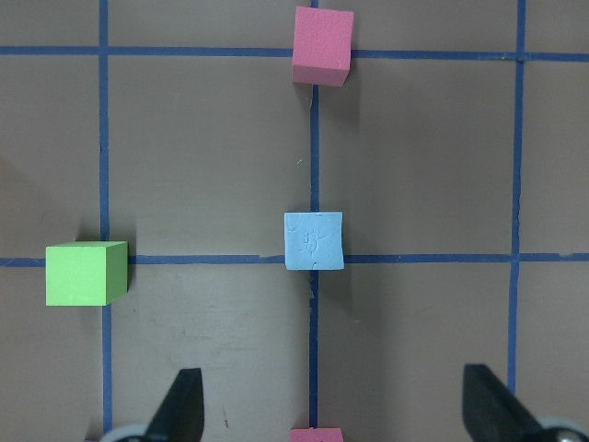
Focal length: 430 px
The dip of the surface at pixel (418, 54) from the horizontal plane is 0 degrees.
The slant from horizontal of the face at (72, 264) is 3 degrees.
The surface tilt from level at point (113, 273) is 90 degrees.
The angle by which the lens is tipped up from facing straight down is 3 degrees.
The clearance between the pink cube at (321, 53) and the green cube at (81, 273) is 10.2 inches.
